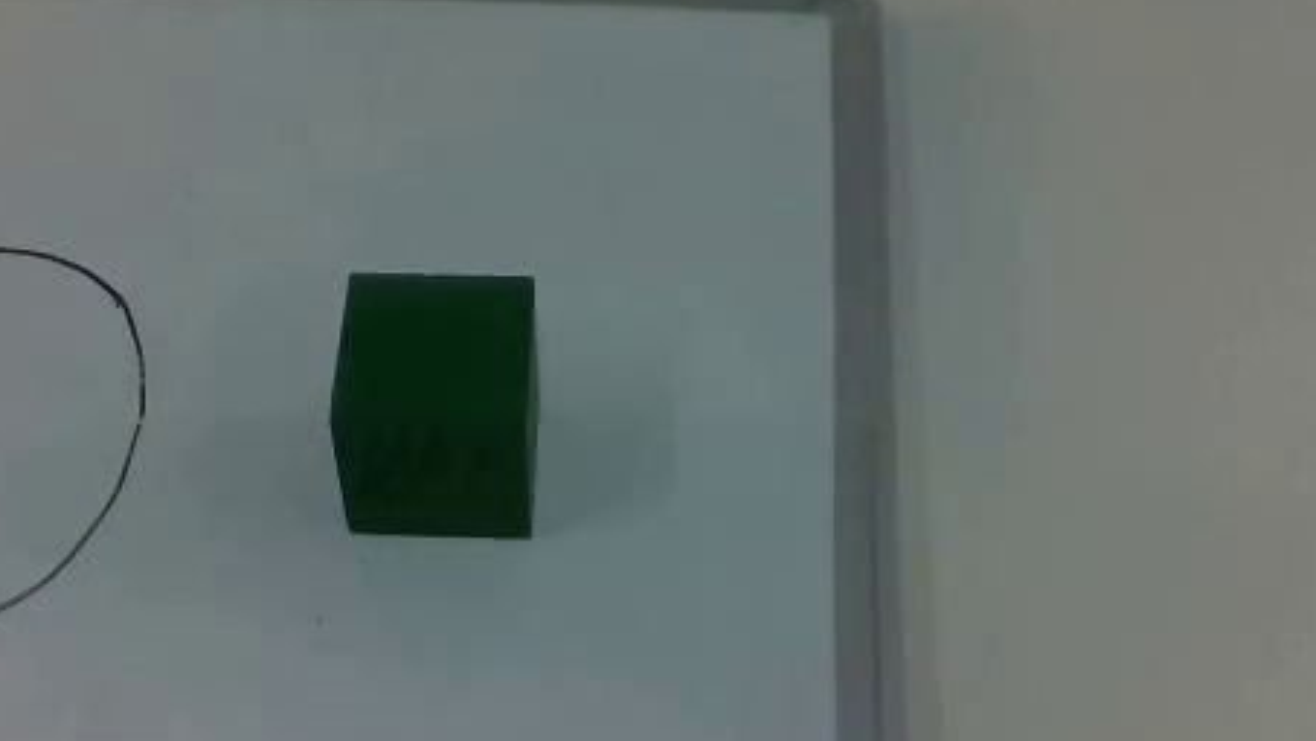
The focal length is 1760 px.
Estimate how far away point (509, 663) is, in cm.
44.3
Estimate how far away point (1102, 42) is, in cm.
59.2
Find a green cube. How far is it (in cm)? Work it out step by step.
Pixel: (440, 370)
Edges: (431, 533), (437, 277)
Span in pixels = √((437 - 431)² + (533 - 277)²) = 256 px
Physical span ≈ 6.7 cm
Depth = focal length × physical span / span in pixels = 1760 × 6.7 / 256 = 46.1 cm
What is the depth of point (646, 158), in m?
0.56
